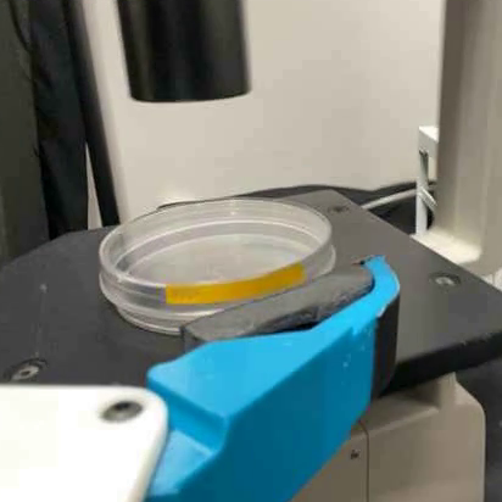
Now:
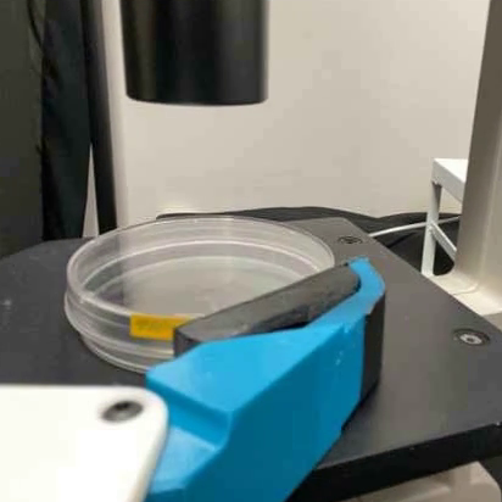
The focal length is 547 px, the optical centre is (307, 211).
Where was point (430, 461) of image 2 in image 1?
[411, 378]
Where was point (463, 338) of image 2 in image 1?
[437, 280]
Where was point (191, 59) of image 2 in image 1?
[183, 59]
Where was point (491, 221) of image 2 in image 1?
[461, 179]
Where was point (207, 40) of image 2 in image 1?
[195, 42]
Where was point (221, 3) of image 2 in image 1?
[203, 9]
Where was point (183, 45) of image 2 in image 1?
[175, 48]
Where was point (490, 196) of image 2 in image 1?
[458, 157]
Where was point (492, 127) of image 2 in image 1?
[456, 95]
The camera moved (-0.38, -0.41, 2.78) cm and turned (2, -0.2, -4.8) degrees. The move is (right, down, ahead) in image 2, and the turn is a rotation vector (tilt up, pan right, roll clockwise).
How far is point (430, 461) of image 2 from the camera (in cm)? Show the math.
Same point in image 1: (411, 378)
Lens distortion: small
With the camera's turn undone = (411, 378) rotated by (-2, 0.2, 4.8) degrees = (399, 408)
Disparity in y = 408 - 461 = -53 px
Pixels from centre = 408 - 211 = 197 px
Depth = (focal length * move down - pixels from centre * move ahead) / disparity = (547 * (-0.41) - 197 * 2.78) / (-53) = (-224.27 - 547.66) / (-53) = -771.93 / (-53) = 14.6 cm
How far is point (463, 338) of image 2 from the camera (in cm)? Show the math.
Same point in image 1: (437, 280)
Lens distortion: small
With the camera's turn undone = (437, 280) rotated by (-2, 0.2, 4.8) degrees = (433, 310)
Disparity in x = 433 - 463 = -30 px
Pixels from centre = 433 - 307 = 126 px
Depth = (focal length * move right - pixels from centre * move ahead) / disparity = (547 * (-0.38) - 126 * 2.78) / (-30) = (-207.86 - 350.28) / (-30) = -558.14 / (-30) = 18.6 cm
